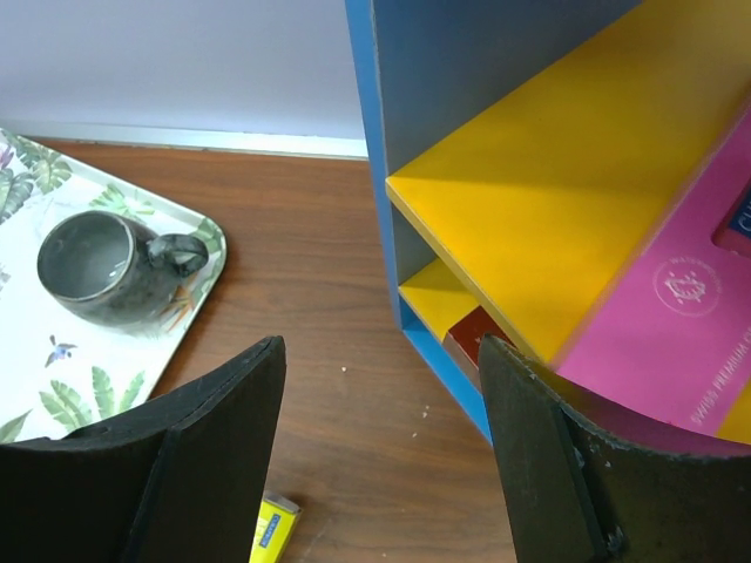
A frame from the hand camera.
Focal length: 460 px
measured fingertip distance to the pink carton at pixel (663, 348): 7.9 centimetres.
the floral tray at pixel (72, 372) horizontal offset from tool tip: 29.3 centimetres left.
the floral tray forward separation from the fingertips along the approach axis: 13.2 centimetres.
